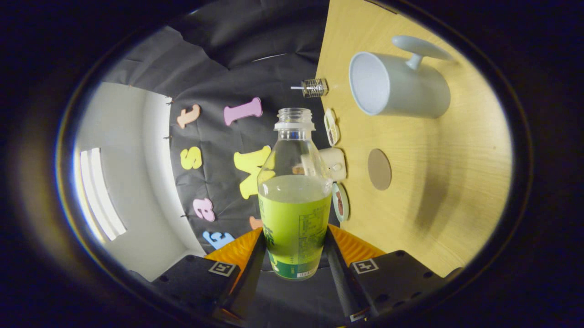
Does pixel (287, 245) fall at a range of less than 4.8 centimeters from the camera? No.
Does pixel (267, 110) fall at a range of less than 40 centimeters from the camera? No.
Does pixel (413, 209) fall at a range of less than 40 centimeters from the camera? Yes.
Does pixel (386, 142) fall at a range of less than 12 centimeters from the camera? No.
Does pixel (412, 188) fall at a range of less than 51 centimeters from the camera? Yes.
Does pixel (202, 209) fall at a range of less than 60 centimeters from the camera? No.
